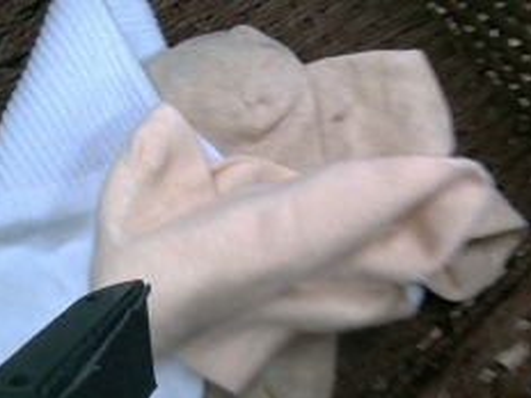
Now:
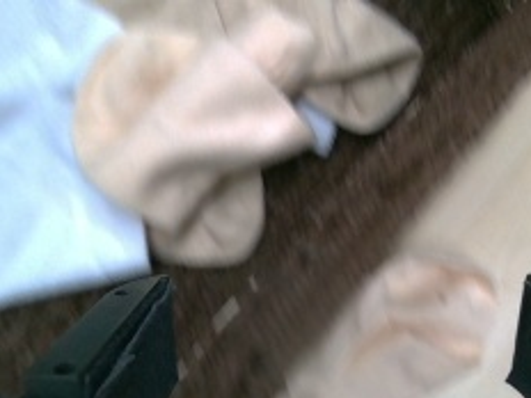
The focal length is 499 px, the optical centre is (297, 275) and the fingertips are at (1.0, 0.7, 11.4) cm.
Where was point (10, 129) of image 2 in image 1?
[64, 241]
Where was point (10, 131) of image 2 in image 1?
[63, 244]
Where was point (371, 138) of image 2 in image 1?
[456, 306]
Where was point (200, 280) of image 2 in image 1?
out of view
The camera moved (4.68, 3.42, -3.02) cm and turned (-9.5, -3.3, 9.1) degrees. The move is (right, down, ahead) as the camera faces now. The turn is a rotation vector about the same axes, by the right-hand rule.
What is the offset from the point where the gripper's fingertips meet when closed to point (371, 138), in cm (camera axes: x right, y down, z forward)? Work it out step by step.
In image 1: (456, 306)
Lens distortion: small
With the camera's turn undone = (456, 306) rotated by (9.5, 3.3, -9.1) degrees = (486, 194)
Disparity in x = 486 - 371 = 115 px
Pixels from centre = 486 - 297 = 189 px
Depth = (focal length × move right - pixels from centre × move ahead) / disparity = (499 × 4.68 - 189 × (-3.02)) / 115 = (2335.32 - (-570.78)) / 115 = 2906.1 / 115 = 25.3 cm
Right of the camera = (x - centre x) × depth / focal length = (371 - 297) × 25.3 / 499 = 3.8 cm
Down from the camera = (y - centre y) × depth / focal length = (138 - 275) × 25.3 / 499 = -6.9 cm
From the fingertips = (right, down, depth) - fingertips = (3.8, -6.9, 25.3) - (1.0, 0.7, 11.4) = (2.8, -7.6, 13.9) cm
If I closed now, would that point be between the fingertips? no
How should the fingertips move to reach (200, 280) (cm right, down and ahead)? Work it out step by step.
In image 1: out of view, so can't triangulate
Depth ≈ 23.3 cm
Right of the camera = (x - centre x) × depth / focal length = (200 - 297) × 23.3 / 499 = -4.5 cm
Down from the camera = (y - centre y) × depth / focal length = (280 - 275) × 23.3 / 499 = 0.2 cm
From the fingertips = (right, down, depth) - fingertips = (-4.5, 0.2, 23.3) - (1.0, 0.7, 11.4) = (-5.5, -0.5, 11.9) cm
If I closed now, would that point be between the fingertips? no
